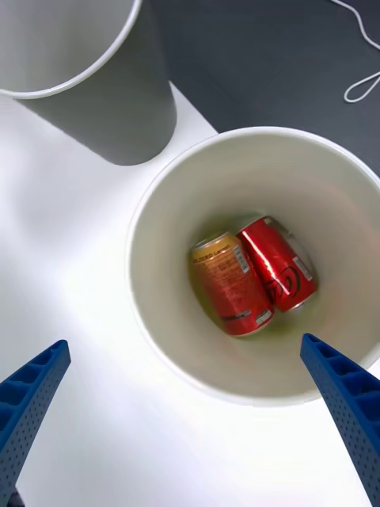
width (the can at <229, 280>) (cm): 6
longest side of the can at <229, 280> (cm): 12
